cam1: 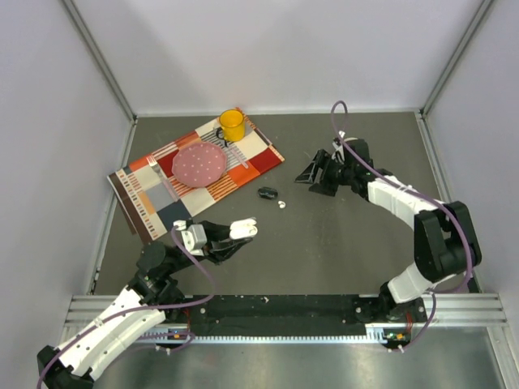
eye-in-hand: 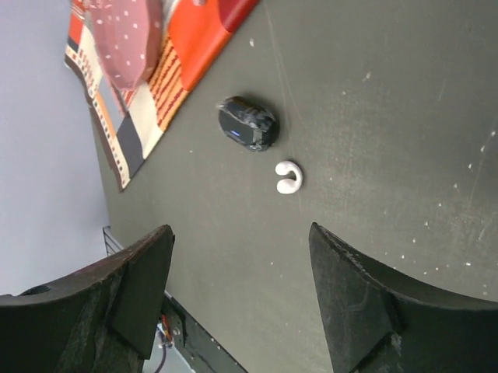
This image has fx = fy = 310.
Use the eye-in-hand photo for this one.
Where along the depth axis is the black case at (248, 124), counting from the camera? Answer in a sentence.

The camera is 26 centimeters from the black case at (248, 124).

